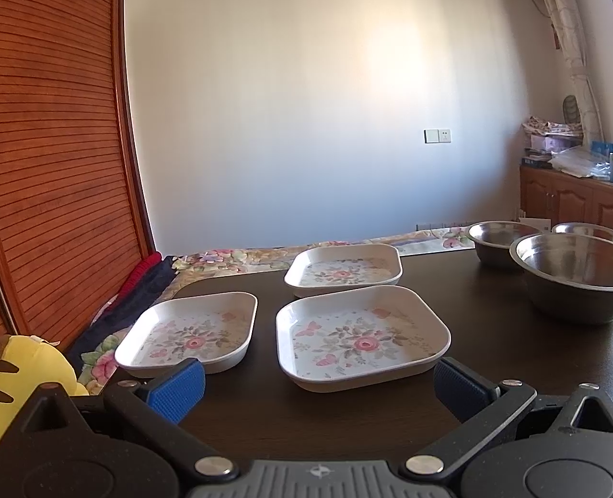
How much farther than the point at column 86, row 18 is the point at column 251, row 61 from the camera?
42.3 inches
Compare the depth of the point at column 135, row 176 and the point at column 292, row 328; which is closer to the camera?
The point at column 292, row 328
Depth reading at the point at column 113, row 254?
41.5 inches
